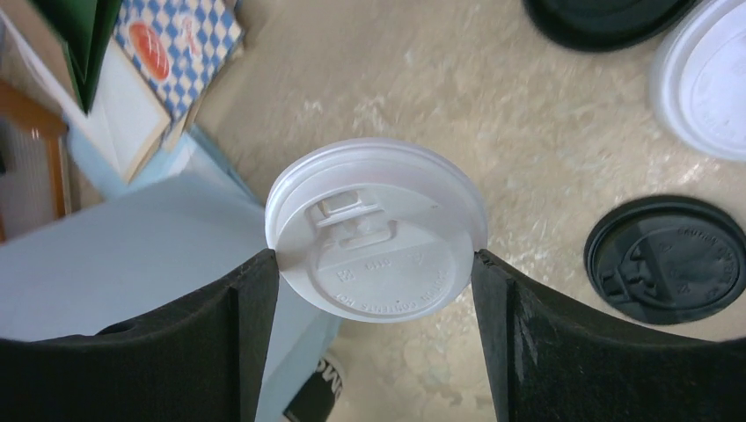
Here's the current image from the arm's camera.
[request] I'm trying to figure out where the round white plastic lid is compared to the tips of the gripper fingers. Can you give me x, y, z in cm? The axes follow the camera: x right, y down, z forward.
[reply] 0.0, -1.1, -0.8
